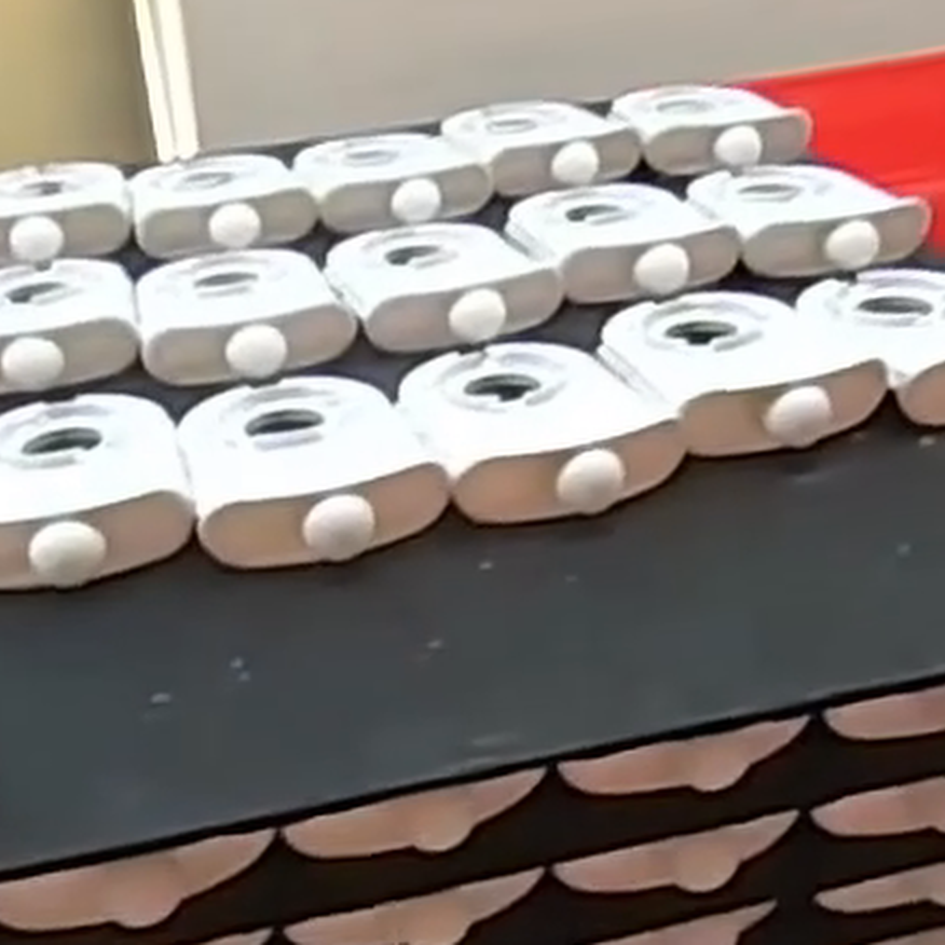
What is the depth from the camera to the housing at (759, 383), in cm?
43.8
